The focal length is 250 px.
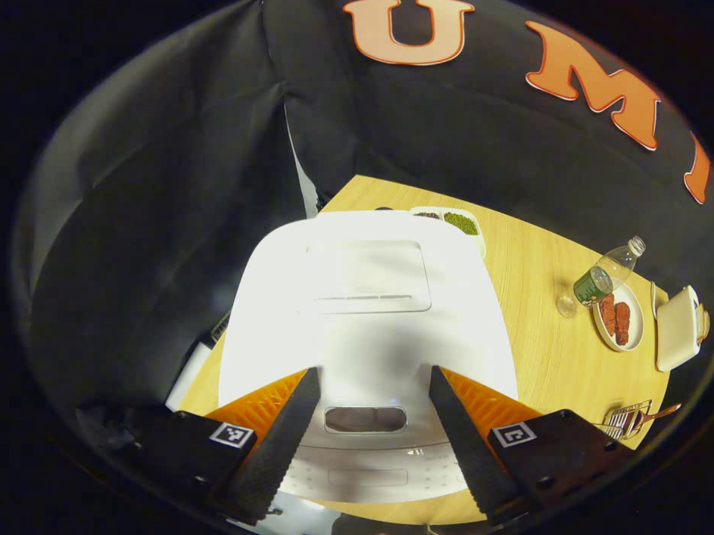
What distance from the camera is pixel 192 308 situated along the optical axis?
0.713 m

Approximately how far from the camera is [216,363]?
1.170ft

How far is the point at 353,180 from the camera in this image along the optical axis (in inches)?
24.76

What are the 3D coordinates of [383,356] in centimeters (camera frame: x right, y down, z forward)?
(1.9, 7.5, 16.7)

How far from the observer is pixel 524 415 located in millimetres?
70

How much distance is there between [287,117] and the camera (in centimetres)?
70.5

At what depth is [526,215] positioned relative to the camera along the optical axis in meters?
0.542

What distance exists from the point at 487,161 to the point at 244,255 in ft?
2.970

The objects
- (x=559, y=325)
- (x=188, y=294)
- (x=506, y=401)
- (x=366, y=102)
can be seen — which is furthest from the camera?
(x=188, y=294)

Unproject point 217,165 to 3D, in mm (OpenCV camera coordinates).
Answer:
(-423, -347, 579)

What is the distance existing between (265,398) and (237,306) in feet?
0.373

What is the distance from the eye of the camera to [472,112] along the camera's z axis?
0.413 metres

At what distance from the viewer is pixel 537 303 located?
1.154 ft

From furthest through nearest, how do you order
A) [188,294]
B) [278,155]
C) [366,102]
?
[278,155] → [188,294] → [366,102]

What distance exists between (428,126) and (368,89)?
0.745 feet

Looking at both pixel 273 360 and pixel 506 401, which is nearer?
pixel 506 401

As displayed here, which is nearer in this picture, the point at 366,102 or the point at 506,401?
the point at 506,401

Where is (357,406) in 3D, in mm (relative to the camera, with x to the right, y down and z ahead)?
(-1, 110, 143)

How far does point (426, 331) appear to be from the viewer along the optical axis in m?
0.177

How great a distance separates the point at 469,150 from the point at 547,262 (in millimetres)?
371

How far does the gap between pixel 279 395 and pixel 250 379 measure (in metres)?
0.061

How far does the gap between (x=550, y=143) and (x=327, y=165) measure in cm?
78.0

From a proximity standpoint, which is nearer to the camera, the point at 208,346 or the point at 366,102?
the point at 366,102
